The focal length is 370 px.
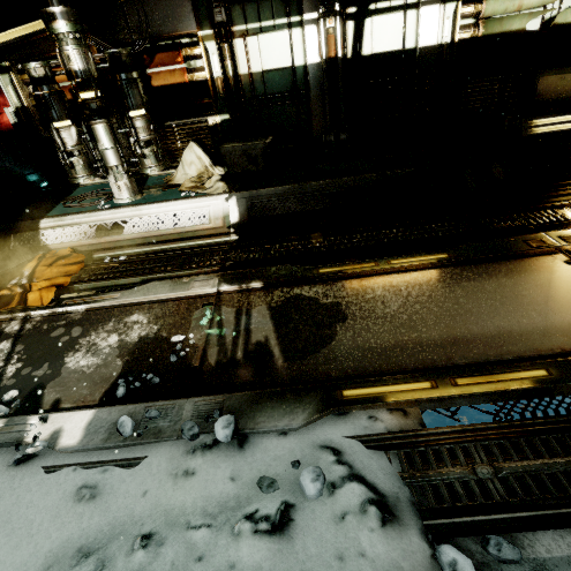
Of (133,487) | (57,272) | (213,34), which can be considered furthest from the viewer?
(213,34)

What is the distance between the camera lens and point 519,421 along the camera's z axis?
218 centimetres

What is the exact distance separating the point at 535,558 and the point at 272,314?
2.44m

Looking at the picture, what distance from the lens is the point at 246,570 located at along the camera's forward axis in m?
1.51

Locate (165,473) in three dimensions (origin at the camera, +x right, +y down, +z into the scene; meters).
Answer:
(-0.71, 1.12, 2.16)

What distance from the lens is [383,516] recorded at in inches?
66.7

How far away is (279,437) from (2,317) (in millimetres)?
3628

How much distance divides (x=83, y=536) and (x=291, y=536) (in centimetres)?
111

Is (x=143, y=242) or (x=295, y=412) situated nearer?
(x=295, y=412)

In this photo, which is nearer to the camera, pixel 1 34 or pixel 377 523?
pixel 377 523

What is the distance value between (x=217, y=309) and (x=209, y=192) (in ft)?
8.38

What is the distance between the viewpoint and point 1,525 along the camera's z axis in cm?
203

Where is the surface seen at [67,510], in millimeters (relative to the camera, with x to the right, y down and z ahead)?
(-1225, 1265, 2042)

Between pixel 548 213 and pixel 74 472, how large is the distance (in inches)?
215

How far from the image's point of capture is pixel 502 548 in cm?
164

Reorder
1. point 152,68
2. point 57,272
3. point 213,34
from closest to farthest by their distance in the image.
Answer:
point 57,272, point 213,34, point 152,68

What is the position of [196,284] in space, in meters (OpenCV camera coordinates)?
(-0.98, -0.01, 4.08)

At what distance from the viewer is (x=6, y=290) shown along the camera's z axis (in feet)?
14.2

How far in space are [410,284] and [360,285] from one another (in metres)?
0.48

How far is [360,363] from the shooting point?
2792 millimetres

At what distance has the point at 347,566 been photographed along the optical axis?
151 centimetres

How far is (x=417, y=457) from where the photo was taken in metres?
2.08

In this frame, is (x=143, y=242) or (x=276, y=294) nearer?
(x=276, y=294)
